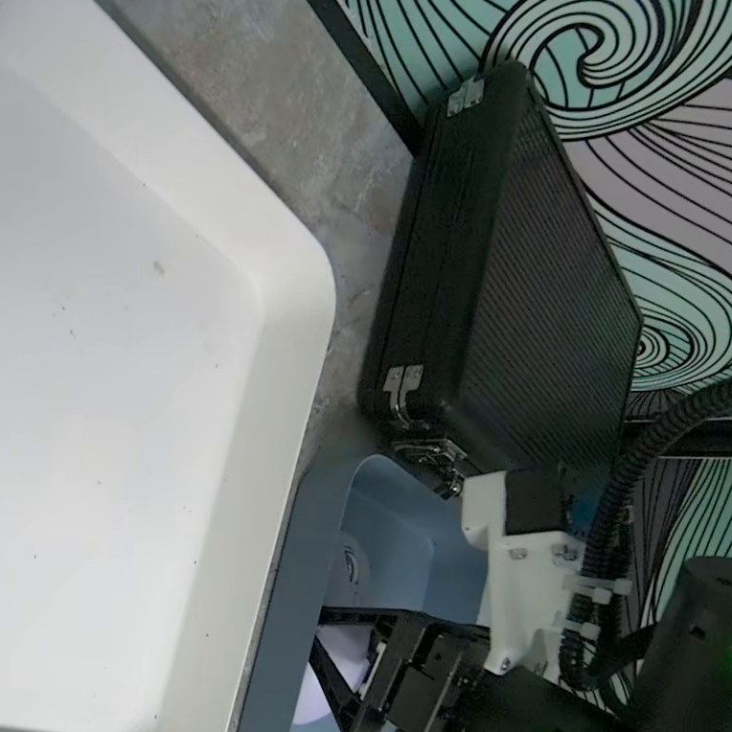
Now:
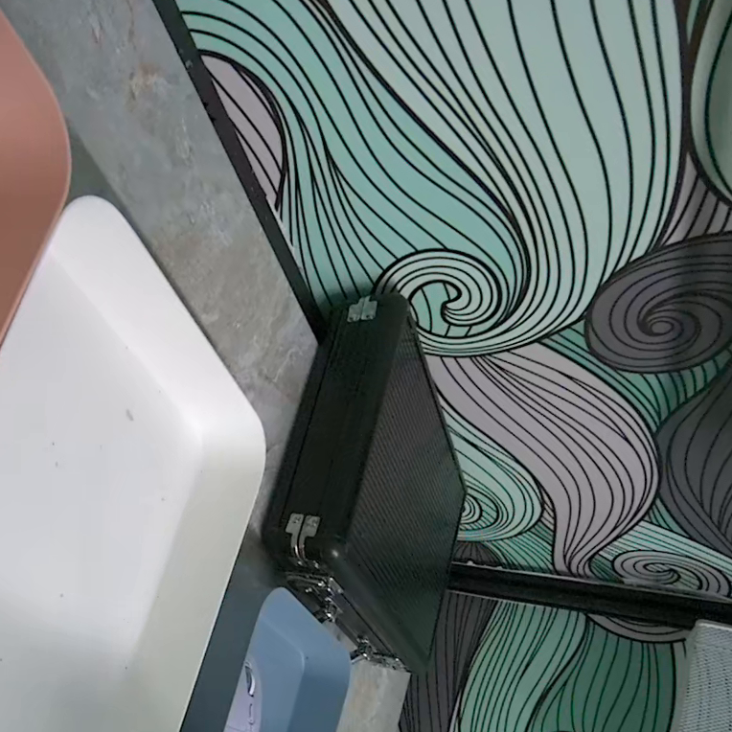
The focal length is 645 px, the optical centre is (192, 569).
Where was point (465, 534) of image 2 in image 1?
[647, 380]
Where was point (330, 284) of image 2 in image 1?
[420, 72]
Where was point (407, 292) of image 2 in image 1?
[527, 56]
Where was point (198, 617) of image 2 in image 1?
[269, 495]
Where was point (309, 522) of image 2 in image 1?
[411, 373]
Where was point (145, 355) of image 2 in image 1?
[167, 192]
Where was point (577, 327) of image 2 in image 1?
out of view
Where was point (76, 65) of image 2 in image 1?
out of view
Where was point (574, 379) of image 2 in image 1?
out of view
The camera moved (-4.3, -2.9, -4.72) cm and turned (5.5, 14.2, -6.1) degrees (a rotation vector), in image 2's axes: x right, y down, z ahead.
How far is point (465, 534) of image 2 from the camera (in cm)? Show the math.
Match in image 1: (647, 380)
Lens distortion: small, but non-square pixels can throw off triangulation
Depth ≈ 83.3 cm
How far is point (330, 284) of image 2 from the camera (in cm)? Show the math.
Match in image 1: (420, 72)
Lens distortion: small, but non-square pixels can throw off triangulation
Depth ≈ 51.0 cm
